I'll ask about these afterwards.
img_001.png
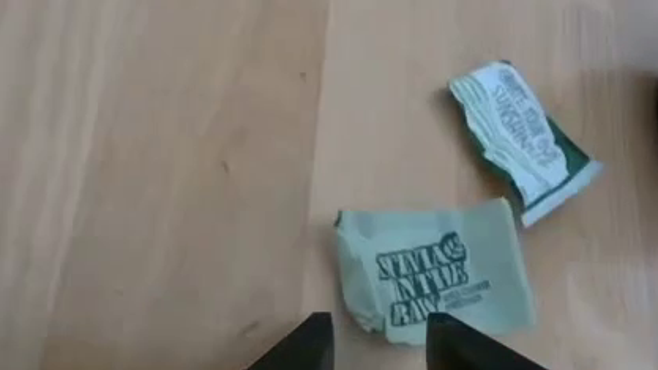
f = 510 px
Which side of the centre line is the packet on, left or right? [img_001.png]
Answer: Right.
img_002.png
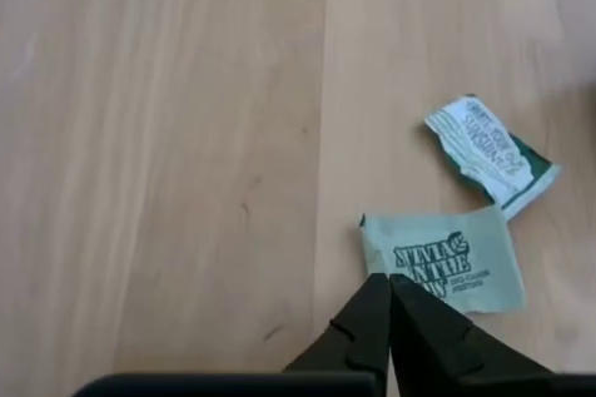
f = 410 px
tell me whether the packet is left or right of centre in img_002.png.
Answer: Right.
